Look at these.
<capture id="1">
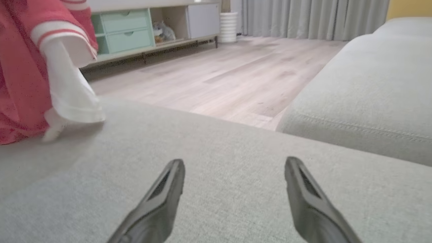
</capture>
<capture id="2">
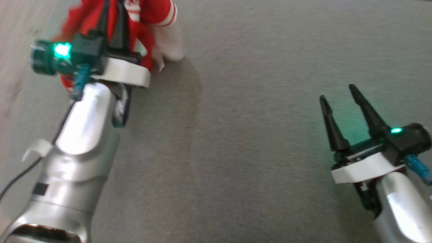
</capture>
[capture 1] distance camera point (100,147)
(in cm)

about 30.2 cm

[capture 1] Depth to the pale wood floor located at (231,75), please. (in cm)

about 195.3 cm

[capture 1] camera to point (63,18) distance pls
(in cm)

about 29.1 cm

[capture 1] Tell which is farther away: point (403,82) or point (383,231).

point (403,82)

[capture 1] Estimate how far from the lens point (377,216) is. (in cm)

about 17.3 cm

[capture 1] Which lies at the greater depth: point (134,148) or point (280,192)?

point (134,148)

